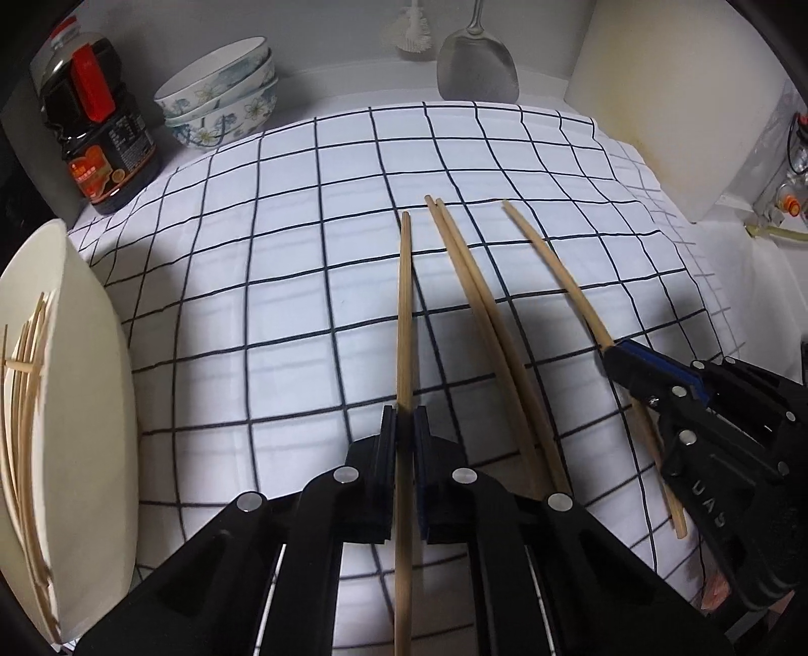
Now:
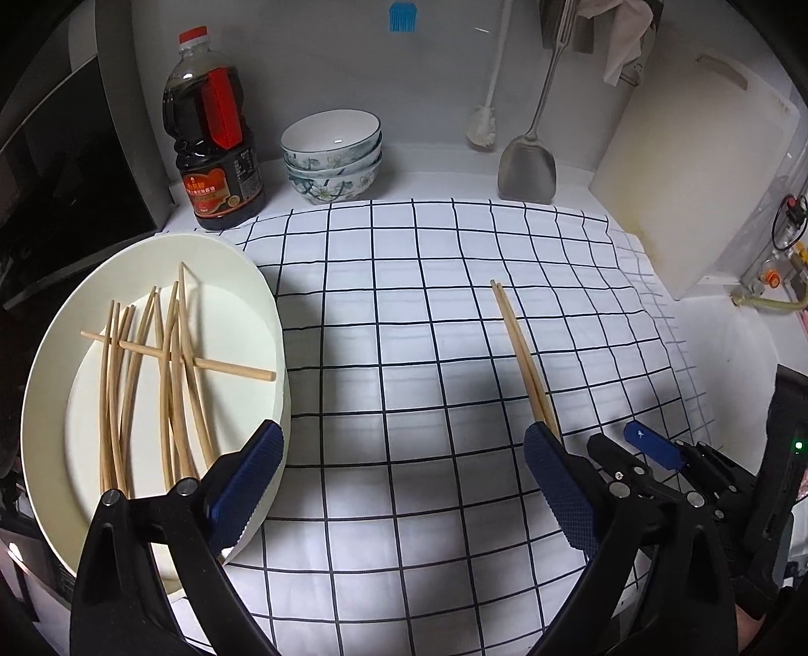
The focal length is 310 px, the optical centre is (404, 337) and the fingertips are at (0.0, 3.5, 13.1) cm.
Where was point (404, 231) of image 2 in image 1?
[301, 155]
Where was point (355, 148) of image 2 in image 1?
[227, 71]
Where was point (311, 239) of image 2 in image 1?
[188, 194]
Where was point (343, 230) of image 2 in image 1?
[224, 173]
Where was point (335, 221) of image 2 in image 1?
[217, 165]
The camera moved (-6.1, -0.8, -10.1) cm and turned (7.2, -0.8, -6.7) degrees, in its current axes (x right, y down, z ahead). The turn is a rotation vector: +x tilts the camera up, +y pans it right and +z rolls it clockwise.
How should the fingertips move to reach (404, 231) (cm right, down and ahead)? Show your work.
Match in image 1: (301, 155)
Lens distortion: too large to triangulate
Estimated depth ~ 31.7 cm
Right of the camera ~ 0.1 cm
Down from the camera ~ -11.4 cm
Offset = (right, down, depth) - fingertips = (0.1, -11.4, 31.7) - (0.0, 3.5, 13.1) = (0.1, -14.9, 18.6) cm
Would closing now pinch that exact spot? no
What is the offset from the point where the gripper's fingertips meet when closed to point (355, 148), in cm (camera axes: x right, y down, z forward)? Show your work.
Match in image 1: (227, 71)
Lens distortion: too large to triangulate
Estimated depth ~ 26.8 cm
Right of the camera ~ -4.9 cm
Down from the camera ~ -19.1 cm
Offset = (right, down, depth) - fingertips = (-4.9, -19.1, 26.8) - (0.0, 3.5, 13.1) = (-4.9, -22.6, 13.7) cm
Would closing now pinch that exact spot? no
